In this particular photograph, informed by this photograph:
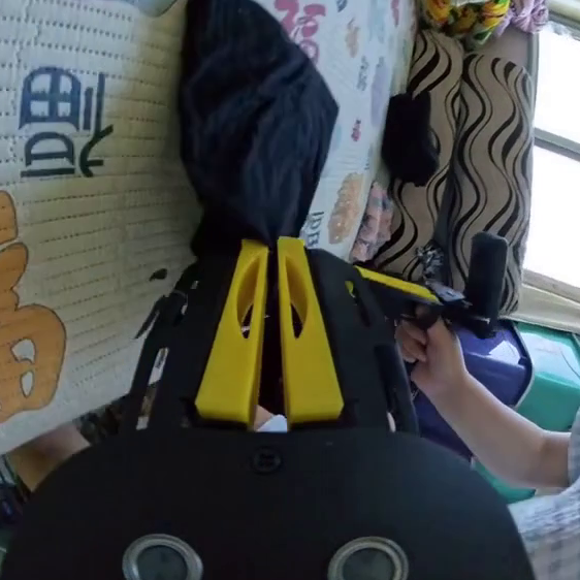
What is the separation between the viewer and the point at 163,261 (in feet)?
0.834

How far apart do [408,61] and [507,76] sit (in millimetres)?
462

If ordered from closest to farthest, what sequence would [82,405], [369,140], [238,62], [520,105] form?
1. [238,62]
2. [82,405]
3. [369,140]
4. [520,105]

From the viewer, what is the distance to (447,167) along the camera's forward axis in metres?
0.995

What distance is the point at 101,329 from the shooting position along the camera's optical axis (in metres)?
0.222

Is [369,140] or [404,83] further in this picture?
[404,83]

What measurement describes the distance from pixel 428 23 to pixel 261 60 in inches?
47.37

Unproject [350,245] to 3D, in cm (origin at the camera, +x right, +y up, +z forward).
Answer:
(17.4, 12.5, 81.5)

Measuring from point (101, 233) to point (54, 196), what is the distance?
0.159 feet

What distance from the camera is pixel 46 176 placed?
0.134 m

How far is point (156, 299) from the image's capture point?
266 mm

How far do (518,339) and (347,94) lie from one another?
1.146 metres

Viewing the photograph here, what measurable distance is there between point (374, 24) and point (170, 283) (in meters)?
0.638

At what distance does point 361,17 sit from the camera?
36.5 centimetres

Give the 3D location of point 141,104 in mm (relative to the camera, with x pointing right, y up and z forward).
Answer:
(-108, 130, 163)

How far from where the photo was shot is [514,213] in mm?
947

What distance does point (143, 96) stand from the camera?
16.0cm

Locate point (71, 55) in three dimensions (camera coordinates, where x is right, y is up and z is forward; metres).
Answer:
(-0.134, 0.135, 0.103)

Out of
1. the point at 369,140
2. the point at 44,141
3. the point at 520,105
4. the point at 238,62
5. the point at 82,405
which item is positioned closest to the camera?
the point at 44,141

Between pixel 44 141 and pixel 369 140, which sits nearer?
pixel 44 141

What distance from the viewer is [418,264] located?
115.3 centimetres

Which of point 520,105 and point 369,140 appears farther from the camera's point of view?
point 520,105

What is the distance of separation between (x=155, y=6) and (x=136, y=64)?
0.048 meters
